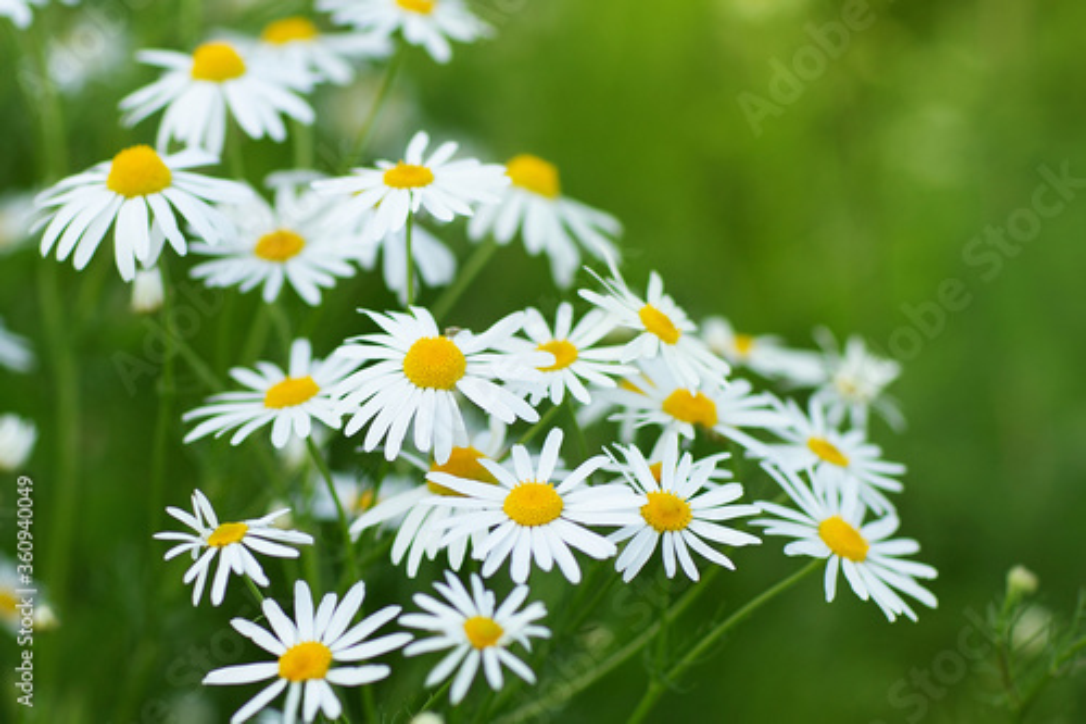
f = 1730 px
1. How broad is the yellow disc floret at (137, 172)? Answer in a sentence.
The breadth of the yellow disc floret at (137, 172) is about 0.5 inches.
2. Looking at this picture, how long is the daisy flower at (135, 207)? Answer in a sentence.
The real-world length of the daisy flower at (135, 207) comes to approximately 1.7 inches.
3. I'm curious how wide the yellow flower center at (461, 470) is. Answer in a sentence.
To grasp the yellow flower center at (461, 470), the gripper must open about 0.5 inches.
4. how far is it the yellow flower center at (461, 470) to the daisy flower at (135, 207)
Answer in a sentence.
A string stretched from the yellow flower center at (461, 470) to the daisy flower at (135, 207) would measure 3.5 inches.
